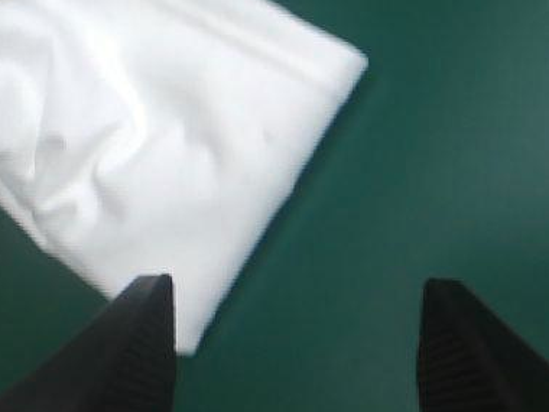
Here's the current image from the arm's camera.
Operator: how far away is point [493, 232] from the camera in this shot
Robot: 278 mm
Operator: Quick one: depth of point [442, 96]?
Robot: 288 mm
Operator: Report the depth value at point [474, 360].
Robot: 94 mm
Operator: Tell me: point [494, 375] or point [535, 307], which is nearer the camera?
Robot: point [494, 375]
